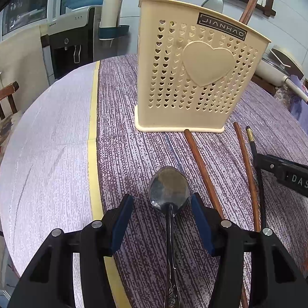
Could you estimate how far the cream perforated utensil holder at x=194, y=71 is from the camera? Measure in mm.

approximately 121 mm

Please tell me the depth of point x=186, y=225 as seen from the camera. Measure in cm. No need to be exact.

approximately 12 cm

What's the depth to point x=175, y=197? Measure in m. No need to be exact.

approximately 0.12 m

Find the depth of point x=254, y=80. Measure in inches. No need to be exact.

approximately 22 in

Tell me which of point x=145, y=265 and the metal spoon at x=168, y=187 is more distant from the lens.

the metal spoon at x=168, y=187

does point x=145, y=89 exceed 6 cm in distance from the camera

yes

